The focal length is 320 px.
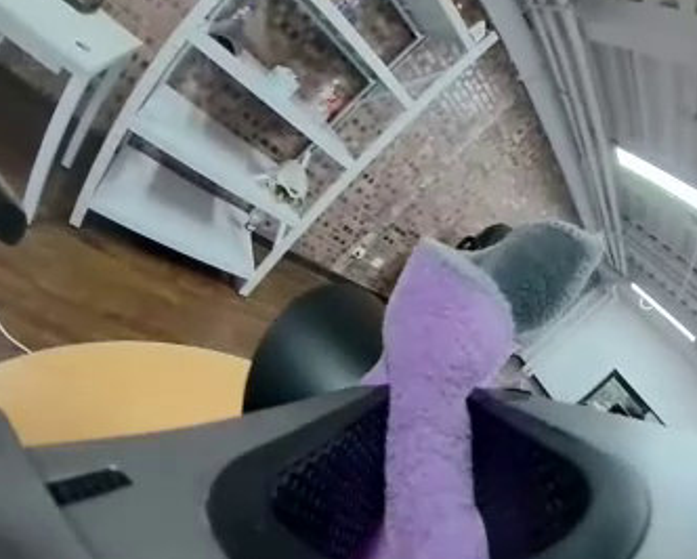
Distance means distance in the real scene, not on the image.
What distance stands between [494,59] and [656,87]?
125.2 centimetres

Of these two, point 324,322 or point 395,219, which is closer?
point 324,322

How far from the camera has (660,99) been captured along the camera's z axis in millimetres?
1305

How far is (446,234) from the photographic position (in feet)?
9.26

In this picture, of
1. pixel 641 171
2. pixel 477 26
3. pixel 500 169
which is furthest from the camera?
pixel 500 169

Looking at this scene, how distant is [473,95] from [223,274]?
6.918ft

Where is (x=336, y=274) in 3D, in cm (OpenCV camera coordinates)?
(-10.3, -4.5, 281.8)

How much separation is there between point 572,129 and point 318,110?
247.6 cm

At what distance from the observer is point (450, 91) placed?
189.6 cm

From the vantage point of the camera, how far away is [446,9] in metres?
1.04

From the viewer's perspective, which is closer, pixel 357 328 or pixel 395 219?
pixel 357 328

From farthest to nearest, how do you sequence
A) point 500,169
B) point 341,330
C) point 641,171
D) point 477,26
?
point 500,169, point 641,171, point 477,26, point 341,330

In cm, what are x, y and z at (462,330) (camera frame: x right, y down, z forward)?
(3.4, 1.7, 9.3)

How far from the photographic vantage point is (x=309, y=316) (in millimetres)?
170

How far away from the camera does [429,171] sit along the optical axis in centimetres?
231.7

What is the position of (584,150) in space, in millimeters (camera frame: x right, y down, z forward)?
(2153, -1167, 2202)

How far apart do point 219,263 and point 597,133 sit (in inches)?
113.23

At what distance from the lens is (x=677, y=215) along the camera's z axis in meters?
2.06

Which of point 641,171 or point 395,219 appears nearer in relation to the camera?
point 641,171

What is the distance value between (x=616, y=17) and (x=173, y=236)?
274.0cm

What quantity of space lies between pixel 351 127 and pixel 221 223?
102.9 centimetres

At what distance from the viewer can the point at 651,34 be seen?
0.83 metres

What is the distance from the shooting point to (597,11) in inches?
42.88
